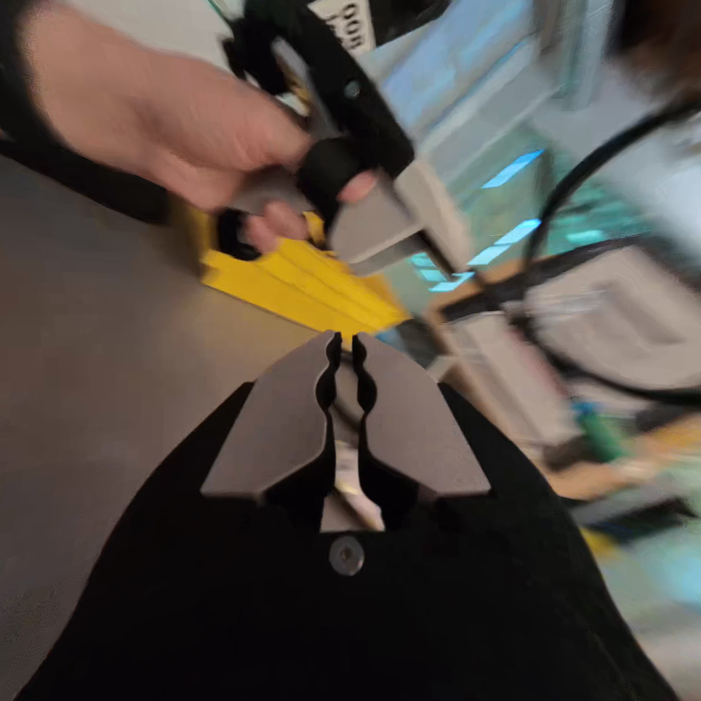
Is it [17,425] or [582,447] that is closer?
[17,425]

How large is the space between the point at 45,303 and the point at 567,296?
1.948 feet

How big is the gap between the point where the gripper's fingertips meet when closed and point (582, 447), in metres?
0.40

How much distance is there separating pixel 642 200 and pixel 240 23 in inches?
130.02

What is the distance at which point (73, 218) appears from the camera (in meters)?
0.22

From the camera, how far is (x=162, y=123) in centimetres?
13.8

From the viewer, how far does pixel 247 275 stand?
0.29 meters

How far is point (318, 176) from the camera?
0.446 feet

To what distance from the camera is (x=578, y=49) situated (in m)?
2.26

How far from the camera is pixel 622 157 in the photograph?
2.41m

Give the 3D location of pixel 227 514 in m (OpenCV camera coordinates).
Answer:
(-0.025, 0.034, 0.060)

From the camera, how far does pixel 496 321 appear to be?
474mm

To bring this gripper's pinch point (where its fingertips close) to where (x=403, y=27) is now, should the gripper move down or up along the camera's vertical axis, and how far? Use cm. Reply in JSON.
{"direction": "up", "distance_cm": 17.9}

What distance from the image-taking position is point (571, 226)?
3.94 meters

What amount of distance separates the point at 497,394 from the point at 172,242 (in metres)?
0.45

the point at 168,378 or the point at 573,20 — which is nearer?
the point at 168,378

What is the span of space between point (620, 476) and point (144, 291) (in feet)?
1.80

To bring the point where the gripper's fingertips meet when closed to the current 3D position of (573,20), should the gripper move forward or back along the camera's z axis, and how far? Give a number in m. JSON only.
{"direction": "forward", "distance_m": 1.994}

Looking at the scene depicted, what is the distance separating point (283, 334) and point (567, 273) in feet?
1.50

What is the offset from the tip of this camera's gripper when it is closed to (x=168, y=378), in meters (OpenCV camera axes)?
(-0.126, 0.026, 0.060)

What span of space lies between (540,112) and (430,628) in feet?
13.39

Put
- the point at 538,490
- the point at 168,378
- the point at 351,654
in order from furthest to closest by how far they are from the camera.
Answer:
the point at 168,378 > the point at 538,490 > the point at 351,654

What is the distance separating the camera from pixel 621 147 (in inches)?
11.03

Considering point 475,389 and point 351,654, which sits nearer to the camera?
point 351,654

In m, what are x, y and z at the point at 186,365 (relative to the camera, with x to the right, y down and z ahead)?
(-0.124, 0.011, 0.223)

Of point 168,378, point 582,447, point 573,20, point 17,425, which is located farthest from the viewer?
point 573,20

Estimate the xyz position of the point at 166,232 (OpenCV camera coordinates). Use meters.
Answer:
(-0.182, -0.117, 0.291)
